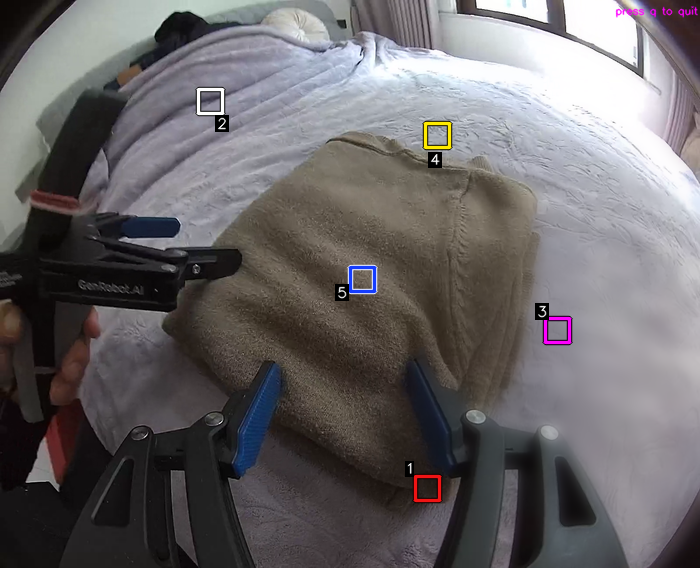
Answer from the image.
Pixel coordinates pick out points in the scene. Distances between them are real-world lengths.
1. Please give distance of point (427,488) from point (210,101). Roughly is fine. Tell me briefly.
Somewhere around 85 cm.
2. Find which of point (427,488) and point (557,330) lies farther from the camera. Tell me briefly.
It would be point (557,330).
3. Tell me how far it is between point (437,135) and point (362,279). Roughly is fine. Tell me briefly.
~29 cm
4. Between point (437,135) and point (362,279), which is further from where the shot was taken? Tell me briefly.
That would be point (437,135).
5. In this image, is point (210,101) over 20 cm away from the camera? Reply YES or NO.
YES.
